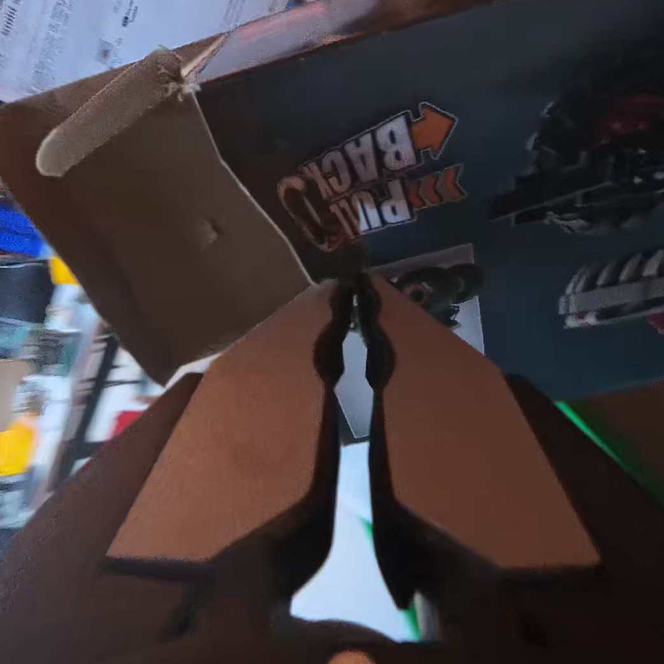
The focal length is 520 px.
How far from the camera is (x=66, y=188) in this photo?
15.7cm

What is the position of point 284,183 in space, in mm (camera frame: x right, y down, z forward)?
(-11, -37, 129)

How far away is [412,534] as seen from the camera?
0.069 m

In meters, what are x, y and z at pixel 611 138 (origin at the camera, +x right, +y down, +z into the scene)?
(0.069, -0.047, 0.121)

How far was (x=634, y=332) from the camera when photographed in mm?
155

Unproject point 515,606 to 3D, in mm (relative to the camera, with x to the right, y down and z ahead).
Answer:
(22, 32, 59)

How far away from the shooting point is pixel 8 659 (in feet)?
0.189

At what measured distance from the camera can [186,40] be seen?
0.460m

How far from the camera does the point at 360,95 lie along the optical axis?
116mm

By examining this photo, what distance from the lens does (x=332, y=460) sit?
80 millimetres

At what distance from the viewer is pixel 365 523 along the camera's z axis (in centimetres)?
59.7

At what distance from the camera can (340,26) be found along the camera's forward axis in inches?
4.65
